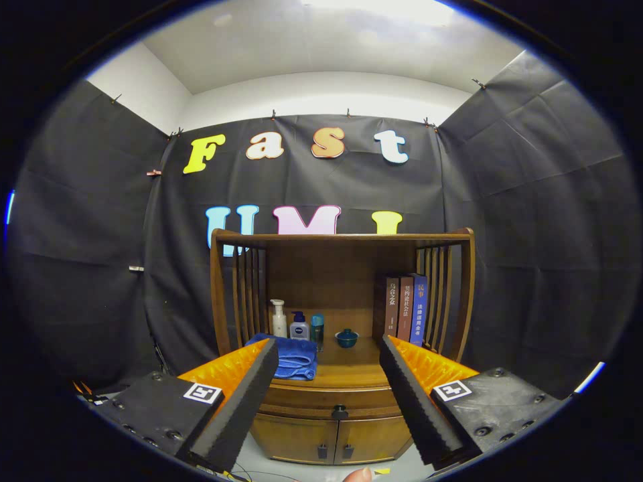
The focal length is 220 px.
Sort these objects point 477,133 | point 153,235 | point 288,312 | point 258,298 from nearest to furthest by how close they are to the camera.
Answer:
point 258,298 → point 288,312 → point 477,133 → point 153,235

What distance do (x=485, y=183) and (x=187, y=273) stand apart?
1677mm

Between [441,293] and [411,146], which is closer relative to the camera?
[441,293]

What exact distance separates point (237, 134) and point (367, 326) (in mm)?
1448

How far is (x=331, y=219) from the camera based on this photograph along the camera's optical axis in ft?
3.494

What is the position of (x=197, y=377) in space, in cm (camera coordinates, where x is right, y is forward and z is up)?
(-6.2, 7.4, -7.6)

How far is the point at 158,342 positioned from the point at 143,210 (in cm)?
97.0

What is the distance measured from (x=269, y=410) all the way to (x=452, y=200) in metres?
1.306

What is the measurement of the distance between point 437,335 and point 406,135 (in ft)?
4.214

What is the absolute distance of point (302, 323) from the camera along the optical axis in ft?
2.049

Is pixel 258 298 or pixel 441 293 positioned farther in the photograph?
pixel 258 298

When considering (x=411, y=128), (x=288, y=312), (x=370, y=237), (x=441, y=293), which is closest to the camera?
(x=370, y=237)

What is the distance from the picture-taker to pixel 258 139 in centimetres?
119.0

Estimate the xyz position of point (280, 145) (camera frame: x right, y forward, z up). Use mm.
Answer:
(-242, 1174, 650)

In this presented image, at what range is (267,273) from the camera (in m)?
0.758

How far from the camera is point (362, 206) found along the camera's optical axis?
1.075 meters

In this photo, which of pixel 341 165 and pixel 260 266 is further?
pixel 341 165

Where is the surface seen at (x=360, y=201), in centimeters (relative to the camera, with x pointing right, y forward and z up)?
(19.7, 108.2, 23.2)

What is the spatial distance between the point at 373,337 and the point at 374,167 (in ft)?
3.171

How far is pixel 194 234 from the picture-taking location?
1.101 m

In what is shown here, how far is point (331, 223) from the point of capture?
3.485 ft

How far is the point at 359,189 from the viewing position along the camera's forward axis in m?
1.097

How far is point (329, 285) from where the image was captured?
2.430 ft
